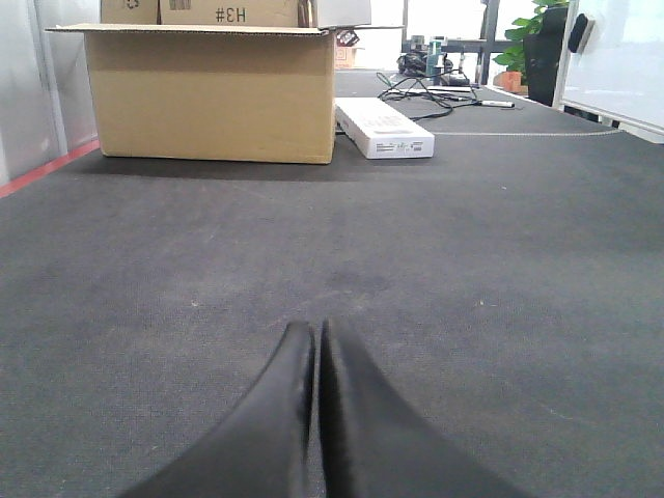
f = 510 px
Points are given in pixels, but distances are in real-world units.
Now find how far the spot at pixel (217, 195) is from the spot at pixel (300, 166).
The 3D distance between the spot at pixel (300, 166) and the spot at pixel (217, 195) comes to 8.8 inches.
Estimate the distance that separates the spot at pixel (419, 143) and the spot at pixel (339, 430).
Straight-line distance, the spot at pixel (419, 143) to the spot at pixel (339, 430): 39.8 inches.
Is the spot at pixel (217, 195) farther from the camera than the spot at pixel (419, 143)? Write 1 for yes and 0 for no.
0
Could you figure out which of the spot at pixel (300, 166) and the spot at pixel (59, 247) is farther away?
Seen from the camera, of the spot at pixel (300, 166) and the spot at pixel (59, 247) the further one is the spot at pixel (300, 166).
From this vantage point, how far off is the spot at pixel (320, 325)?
In this image, the depth of the spot at pixel (320, 325) is roughly 18.4 inches.
